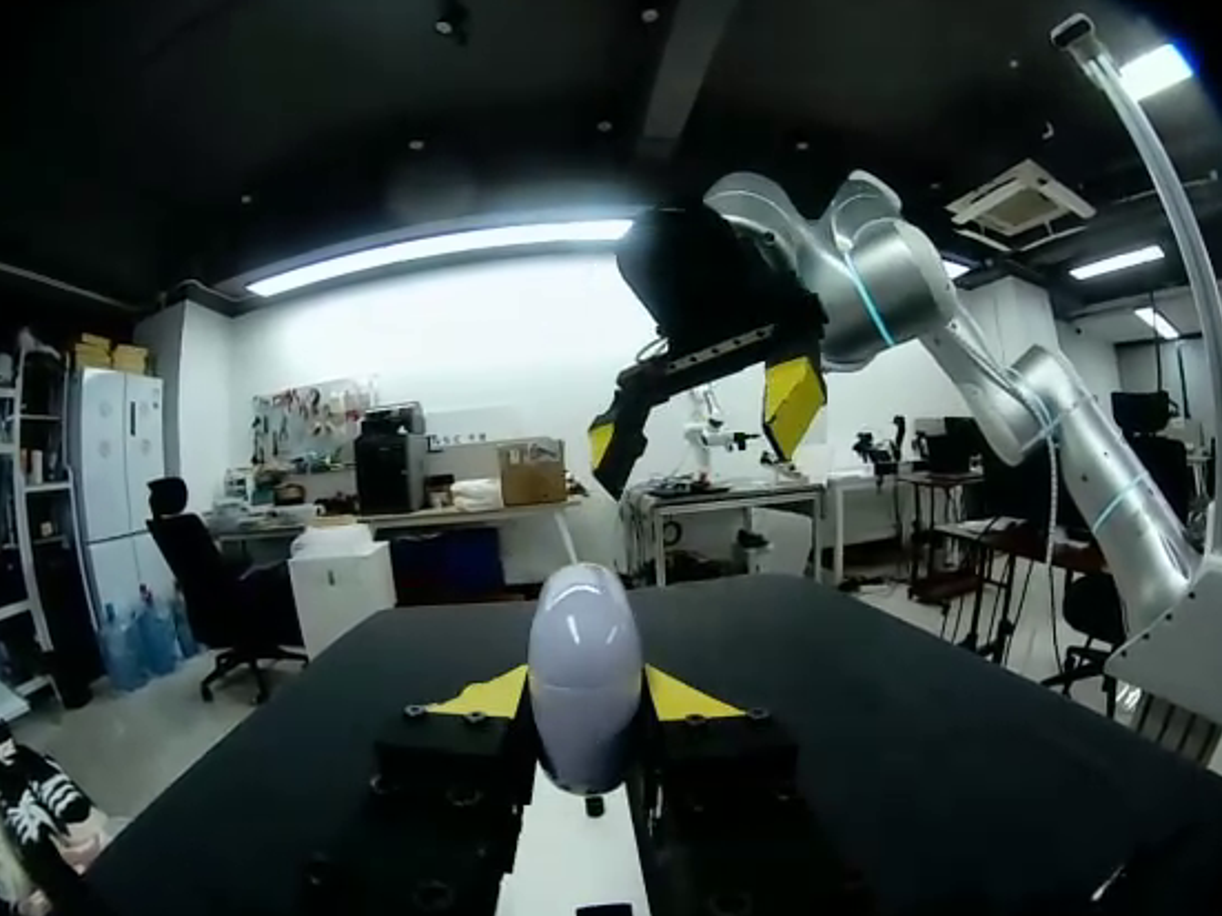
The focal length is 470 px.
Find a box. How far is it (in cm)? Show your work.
Position in the image: (528, 462)
Endpoints: (501, 473), (565, 468)
Span in pixels = √((565 − 501)² + (473 − 468)²) = 64 px
True span ≈ 34.6 cm
Distance from the camera = focal length × true span / span in pixels = 470 × 34.6 / 64 = 254.1 cm
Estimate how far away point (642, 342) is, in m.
3.095
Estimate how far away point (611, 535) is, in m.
3.158
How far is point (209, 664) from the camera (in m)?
1.922
